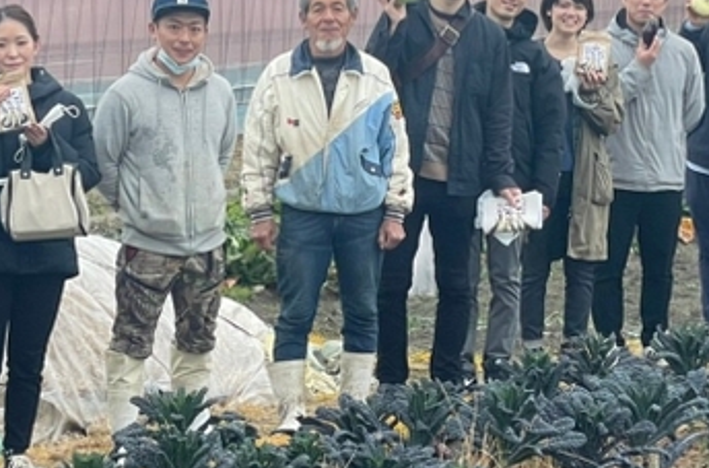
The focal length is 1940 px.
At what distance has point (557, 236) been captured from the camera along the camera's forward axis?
806cm

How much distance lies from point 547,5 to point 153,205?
242cm

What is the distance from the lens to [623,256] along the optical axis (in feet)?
26.7

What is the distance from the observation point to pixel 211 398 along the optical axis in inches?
297

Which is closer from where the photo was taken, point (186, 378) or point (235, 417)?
point (235, 417)

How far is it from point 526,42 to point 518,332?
1189 millimetres

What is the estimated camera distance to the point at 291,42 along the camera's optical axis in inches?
615

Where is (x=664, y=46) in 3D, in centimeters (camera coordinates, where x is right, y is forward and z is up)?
(129, 809, 78)

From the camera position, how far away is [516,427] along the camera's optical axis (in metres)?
5.60

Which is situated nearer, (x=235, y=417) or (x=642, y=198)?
(x=235, y=417)

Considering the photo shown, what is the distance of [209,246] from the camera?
6.45 m

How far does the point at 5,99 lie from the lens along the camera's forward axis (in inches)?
231

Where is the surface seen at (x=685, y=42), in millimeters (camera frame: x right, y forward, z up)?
(1386, 8182, 804)

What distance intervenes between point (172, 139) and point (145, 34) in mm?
7455

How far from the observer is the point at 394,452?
17.6 ft

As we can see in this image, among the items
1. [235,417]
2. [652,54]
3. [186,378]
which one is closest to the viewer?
[235,417]

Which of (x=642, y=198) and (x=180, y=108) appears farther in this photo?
(x=642, y=198)

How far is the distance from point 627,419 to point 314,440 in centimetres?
100

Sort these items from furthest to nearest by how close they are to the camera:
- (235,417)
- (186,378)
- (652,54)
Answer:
(652,54) → (186,378) → (235,417)

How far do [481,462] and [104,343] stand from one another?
8.51 feet

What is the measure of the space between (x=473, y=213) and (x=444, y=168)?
21cm

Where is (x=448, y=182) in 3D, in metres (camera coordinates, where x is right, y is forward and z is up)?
(0.34, 7.13, 0.19)

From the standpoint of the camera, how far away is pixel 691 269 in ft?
37.9
